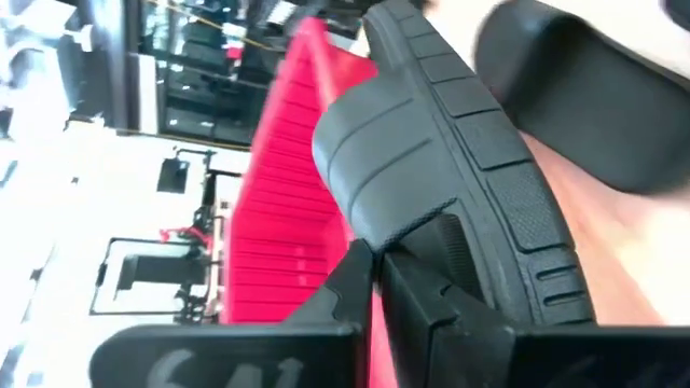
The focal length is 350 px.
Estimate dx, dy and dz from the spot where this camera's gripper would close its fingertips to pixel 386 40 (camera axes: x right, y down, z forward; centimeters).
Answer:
(0.4, -7.5, 1.5)

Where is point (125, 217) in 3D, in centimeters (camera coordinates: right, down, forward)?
(-254.3, 22.8, 397.0)

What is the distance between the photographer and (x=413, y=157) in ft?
0.33

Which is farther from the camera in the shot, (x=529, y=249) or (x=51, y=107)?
(x=51, y=107)

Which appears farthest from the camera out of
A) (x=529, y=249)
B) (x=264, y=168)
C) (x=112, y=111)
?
(x=112, y=111)

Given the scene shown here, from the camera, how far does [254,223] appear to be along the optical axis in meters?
0.66

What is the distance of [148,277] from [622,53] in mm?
4199

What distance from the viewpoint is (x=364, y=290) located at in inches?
2.84

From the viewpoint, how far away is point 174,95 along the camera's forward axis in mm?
4732

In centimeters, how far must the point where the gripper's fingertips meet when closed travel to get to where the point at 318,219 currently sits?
59.9

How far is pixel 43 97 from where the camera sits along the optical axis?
389.9 cm

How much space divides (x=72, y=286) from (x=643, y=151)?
4.64 metres

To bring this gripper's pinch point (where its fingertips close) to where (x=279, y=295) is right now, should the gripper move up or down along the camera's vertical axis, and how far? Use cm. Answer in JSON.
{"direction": "down", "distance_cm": 14.7}

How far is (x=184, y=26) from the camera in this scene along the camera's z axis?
4.25m

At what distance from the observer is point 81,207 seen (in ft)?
12.68

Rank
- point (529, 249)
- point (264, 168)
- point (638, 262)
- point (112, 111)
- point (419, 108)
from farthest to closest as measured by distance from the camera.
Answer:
point (112, 111)
point (264, 168)
point (638, 262)
point (419, 108)
point (529, 249)

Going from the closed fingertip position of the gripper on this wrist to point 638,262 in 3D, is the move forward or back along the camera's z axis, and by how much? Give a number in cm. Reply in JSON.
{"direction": "forward", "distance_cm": 13.7}

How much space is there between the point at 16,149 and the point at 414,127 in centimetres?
522.6

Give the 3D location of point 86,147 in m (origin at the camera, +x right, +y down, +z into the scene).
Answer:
(-3.103, -0.598, 4.111)

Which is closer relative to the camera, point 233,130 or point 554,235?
point 554,235

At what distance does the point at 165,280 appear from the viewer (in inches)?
144.56

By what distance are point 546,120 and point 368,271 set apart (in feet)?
0.86

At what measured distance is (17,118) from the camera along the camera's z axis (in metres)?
3.76

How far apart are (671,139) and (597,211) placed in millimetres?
83

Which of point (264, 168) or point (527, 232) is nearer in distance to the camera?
point (527, 232)

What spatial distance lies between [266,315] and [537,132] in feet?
1.52

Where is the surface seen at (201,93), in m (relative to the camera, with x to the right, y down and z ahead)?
(-2.047, -1.458, 4.860)
